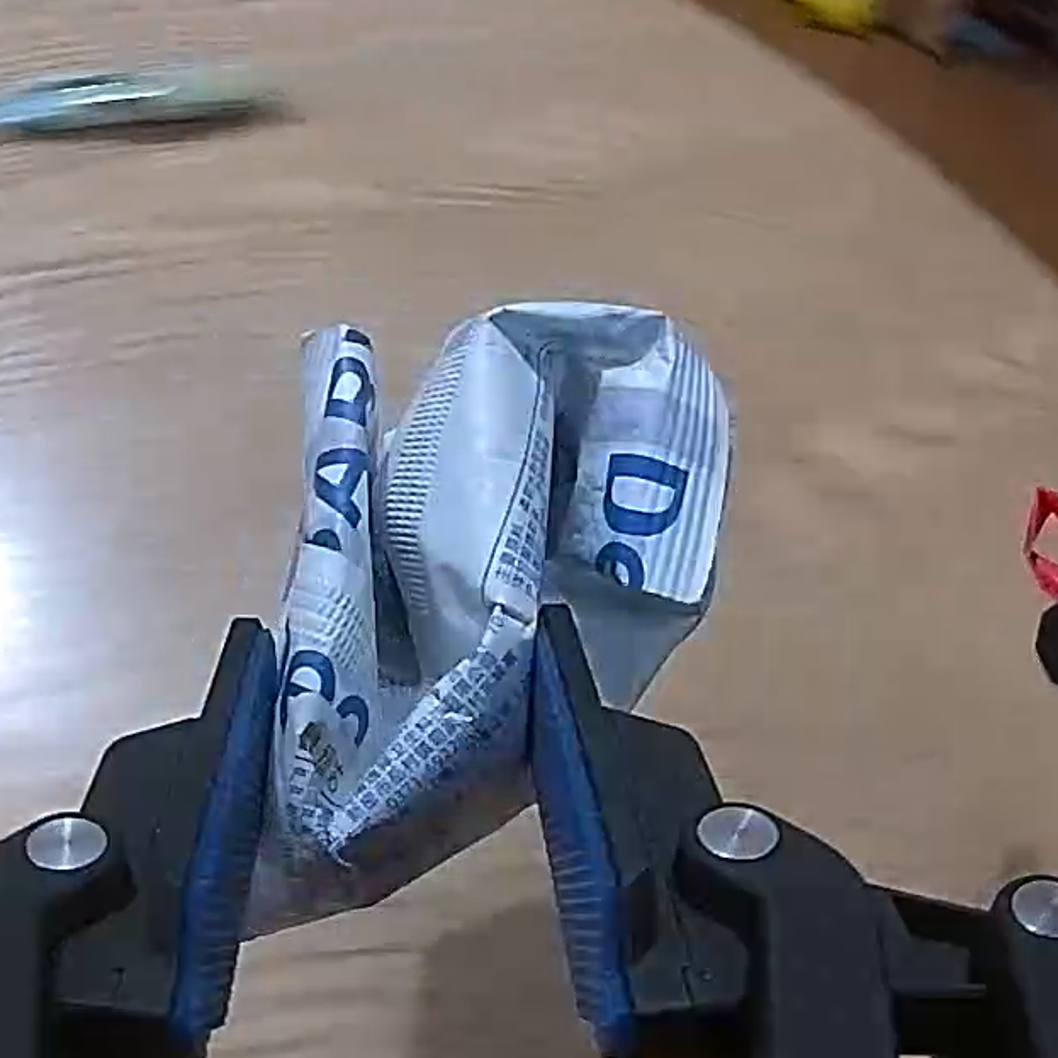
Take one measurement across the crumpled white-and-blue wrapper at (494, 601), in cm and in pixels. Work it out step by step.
True span: about 7.0 cm
Edges: (467, 846), (529, 302)
Span in the image = sqrt((529 - 467)^2 + (846 - 302)^2) = 548 px
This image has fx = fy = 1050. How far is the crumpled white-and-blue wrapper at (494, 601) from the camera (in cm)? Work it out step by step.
Distance from the camera = focal length * true span / span in the image = 1050 * 7.0 / 548 = 13.4 cm
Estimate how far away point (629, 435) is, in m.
0.129
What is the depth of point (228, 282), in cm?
31.6
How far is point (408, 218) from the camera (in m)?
0.353
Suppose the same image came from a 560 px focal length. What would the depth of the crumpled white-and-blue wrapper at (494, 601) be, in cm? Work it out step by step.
Distance from the camera = focal length * true span / span in the image = 560 * 7.0 / 548 = 7.2 cm
